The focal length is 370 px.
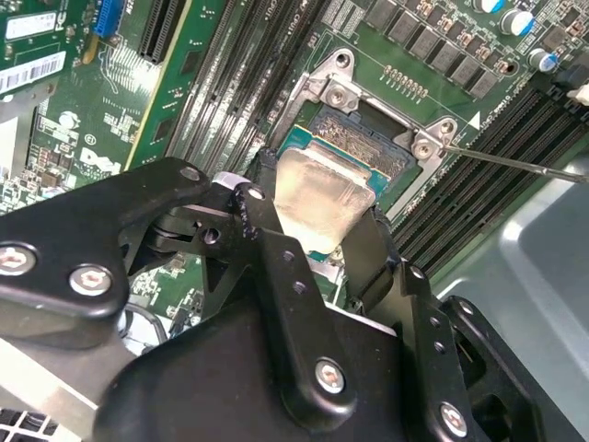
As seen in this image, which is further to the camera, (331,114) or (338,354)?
(331,114)

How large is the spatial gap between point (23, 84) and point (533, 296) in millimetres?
211

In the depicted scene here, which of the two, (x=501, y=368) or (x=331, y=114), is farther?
(x=331, y=114)

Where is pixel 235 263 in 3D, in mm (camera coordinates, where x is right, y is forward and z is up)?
(-15, 98, -12)

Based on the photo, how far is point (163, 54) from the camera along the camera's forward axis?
144 mm

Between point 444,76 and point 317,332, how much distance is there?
0.128 meters

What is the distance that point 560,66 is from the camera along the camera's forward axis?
0.142m

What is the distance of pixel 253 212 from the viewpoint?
10.3 centimetres

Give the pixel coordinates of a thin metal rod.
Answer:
[514, 163]

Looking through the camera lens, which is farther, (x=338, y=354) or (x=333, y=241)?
(x=333, y=241)

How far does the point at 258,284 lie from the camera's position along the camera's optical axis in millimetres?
81

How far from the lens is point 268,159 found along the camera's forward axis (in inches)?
5.42

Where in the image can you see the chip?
(317, 195)

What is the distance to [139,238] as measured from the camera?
0.292 feet

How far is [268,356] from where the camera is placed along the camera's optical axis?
6.7 cm

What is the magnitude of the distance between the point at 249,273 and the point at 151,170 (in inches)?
1.52

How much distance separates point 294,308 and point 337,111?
10.7 cm

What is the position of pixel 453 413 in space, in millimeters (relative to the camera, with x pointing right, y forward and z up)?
(30, 68, -37)

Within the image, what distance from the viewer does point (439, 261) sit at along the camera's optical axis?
20.5 cm
